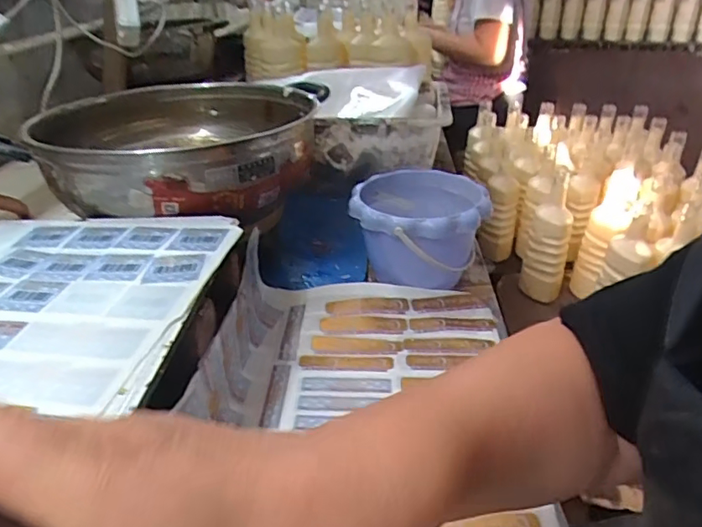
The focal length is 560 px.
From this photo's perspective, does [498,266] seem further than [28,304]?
Yes

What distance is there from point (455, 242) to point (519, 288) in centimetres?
63.8

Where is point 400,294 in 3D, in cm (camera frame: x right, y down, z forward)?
(5.6, 3.5, 63.5)

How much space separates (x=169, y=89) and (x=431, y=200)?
16.66 inches

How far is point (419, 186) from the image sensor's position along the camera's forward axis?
2.329 feet

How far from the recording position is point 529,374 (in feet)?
0.94

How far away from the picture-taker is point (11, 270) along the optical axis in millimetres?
474

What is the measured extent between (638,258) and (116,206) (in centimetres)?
80.0

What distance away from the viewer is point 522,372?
285 mm

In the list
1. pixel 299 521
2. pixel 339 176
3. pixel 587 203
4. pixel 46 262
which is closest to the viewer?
pixel 299 521

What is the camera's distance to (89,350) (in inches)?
14.72

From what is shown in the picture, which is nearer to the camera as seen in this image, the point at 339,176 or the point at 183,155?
the point at 183,155

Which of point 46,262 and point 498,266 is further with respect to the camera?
point 498,266

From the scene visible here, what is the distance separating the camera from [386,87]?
3.482ft

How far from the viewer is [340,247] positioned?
75.6 cm

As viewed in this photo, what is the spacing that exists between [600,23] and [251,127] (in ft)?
7.80

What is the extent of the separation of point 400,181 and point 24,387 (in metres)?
0.48

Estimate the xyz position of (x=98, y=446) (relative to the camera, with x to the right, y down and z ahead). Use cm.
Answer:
(-7.3, 5.3, 15.9)

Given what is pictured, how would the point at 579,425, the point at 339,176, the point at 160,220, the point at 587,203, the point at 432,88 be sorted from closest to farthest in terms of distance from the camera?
the point at 579,425
the point at 160,220
the point at 339,176
the point at 432,88
the point at 587,203

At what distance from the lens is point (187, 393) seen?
425 millimetres

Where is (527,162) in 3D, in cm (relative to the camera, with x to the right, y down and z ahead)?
(43.8, -25.2, 139.5)

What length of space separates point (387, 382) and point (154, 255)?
243 mm

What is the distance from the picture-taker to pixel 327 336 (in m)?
0.58
